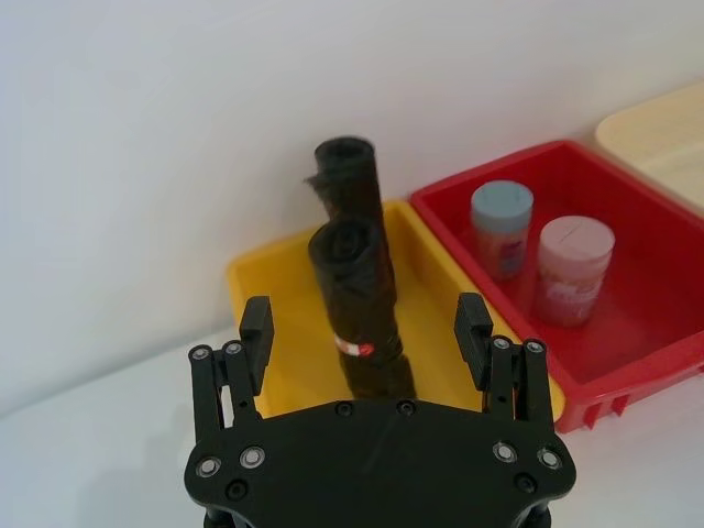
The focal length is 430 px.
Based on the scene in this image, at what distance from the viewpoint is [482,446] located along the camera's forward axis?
4.04 inches

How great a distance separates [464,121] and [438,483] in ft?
1.182

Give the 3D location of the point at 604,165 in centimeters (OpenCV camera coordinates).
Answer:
(23.3, -9.2, 39.5)

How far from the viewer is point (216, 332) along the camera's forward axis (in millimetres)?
455

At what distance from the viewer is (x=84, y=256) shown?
332 mm

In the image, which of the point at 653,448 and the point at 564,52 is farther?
the point at 564,52

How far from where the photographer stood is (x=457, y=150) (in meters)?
0.411

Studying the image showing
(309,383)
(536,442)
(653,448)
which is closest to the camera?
(536,442)

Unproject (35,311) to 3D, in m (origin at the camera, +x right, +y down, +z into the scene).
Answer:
(-0.256, 0.038, 0.348)

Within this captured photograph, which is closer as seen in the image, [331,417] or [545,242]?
[331,417]

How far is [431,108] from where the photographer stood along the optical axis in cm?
37.5

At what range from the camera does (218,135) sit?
0.318 m

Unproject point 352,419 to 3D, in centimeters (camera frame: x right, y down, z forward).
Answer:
(0.0, 3.9, 11.0)

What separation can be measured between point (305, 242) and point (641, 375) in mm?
277

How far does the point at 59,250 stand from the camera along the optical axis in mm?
321

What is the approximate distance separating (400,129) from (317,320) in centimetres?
19.4

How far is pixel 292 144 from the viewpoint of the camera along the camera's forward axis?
345 millimetres

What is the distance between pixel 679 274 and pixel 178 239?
1.370 feet

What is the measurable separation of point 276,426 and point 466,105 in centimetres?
35.5

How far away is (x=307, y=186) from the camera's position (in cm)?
37.7

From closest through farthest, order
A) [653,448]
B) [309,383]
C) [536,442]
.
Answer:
[536,442], [653,448], [309,383]

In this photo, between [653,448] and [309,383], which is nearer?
[653,448]

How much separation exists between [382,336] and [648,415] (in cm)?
21.0
